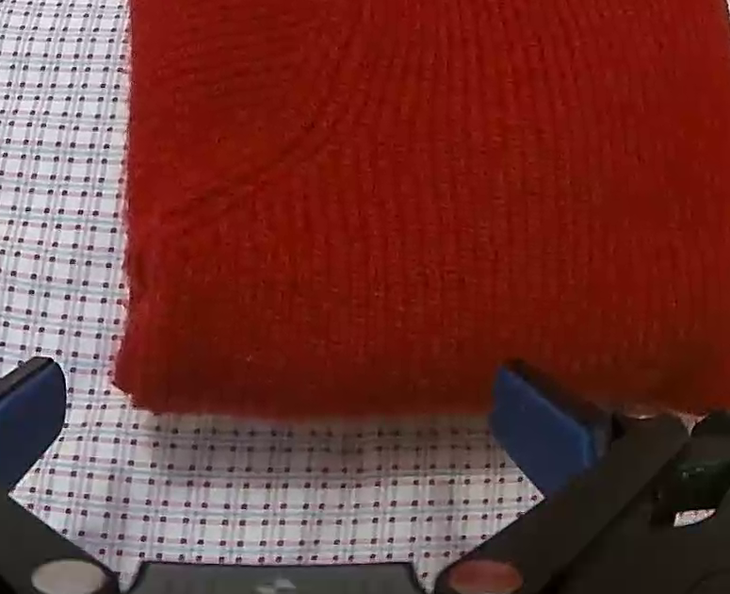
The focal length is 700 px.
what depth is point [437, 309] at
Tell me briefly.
I'd say 0.187 meters.
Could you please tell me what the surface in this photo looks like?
It is a white cloth with a checked pattern of thin lines and small dark dots.
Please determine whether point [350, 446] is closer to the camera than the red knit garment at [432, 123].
no
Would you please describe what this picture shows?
A folded red knit item lies on a white checked cloth, with the dark, blue-tipped fingers of a gripper at the bottom of the view.
